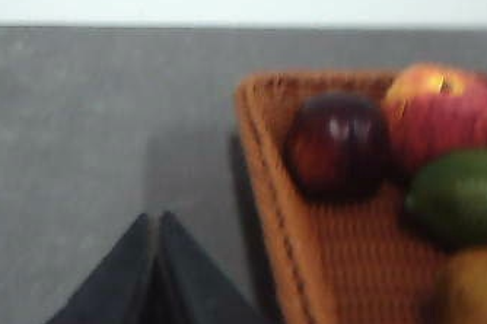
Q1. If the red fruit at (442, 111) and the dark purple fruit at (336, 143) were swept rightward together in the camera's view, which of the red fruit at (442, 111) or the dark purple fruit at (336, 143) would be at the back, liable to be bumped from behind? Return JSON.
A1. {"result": "the dark purple fruit"}

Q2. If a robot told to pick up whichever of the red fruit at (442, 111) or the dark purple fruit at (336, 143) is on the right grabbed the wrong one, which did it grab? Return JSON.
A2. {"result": "the dark purple fruit"}

